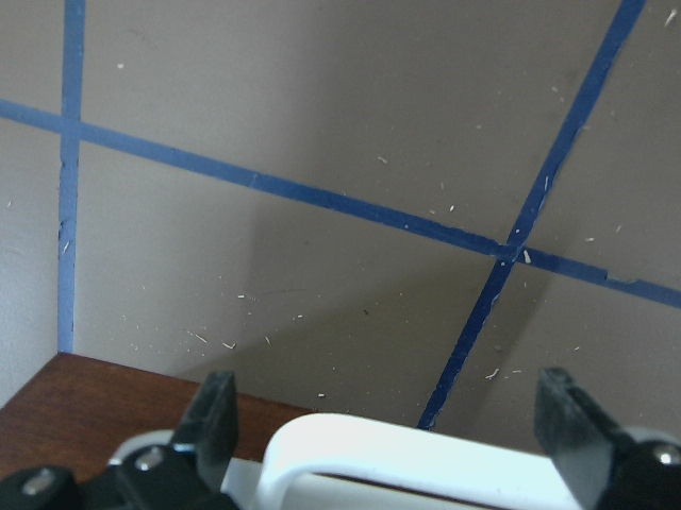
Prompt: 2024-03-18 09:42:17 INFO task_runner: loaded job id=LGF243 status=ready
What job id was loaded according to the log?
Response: LGF243

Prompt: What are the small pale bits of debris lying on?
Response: The grey surface with tape lines

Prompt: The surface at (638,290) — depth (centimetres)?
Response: About 27.1 centimetres.

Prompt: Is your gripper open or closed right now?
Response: My gripper is open, with its two dark fingers wide apart.

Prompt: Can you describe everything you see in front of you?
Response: I'm looking down at a grey surface marked with crossing lines of blue tape and scattered with small bits of debris. Along the bottom are a strip of reddish-brown wood and a white, rounded bar-shaped object. Two dark gripper fingers reach in at the lower left and lower right.

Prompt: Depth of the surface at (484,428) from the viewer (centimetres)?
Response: About 32.2 centimetres.

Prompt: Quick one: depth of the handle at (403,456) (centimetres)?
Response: About 18.7 centimetres.

